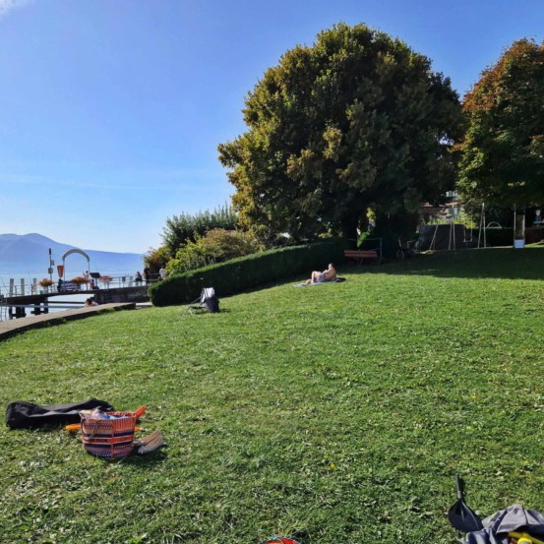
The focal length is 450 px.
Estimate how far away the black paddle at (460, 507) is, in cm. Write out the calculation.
Endpoints: (456, 473), (481, 529)
Real size ≈ 40.8 cm
Apparent size = √((481 − 456)² + (529 − 473)²) = 61 px
Depth = focal length × real size ÷ apparent size = 450 × 40.8 ÷ 61 = 301.0 cm
